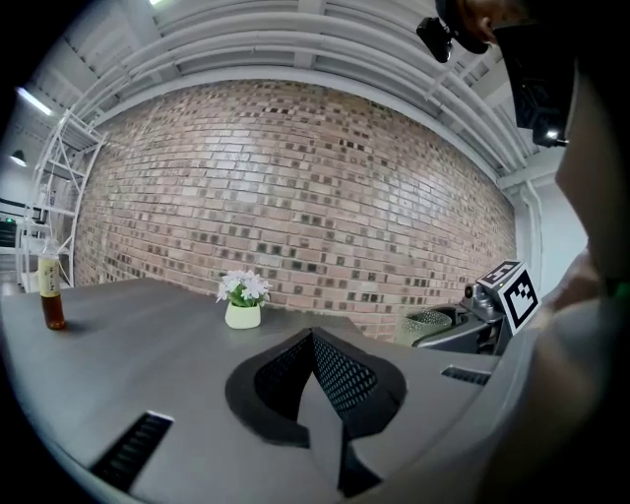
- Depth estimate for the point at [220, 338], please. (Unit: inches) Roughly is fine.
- 14 inches
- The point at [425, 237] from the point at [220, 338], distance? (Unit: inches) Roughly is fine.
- 46 inches
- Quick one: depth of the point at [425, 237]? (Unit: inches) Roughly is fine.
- 33 inches
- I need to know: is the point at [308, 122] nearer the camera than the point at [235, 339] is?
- nope
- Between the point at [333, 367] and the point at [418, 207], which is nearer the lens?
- the point at [333, 367]
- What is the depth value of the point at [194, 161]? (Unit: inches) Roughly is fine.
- 26 inches
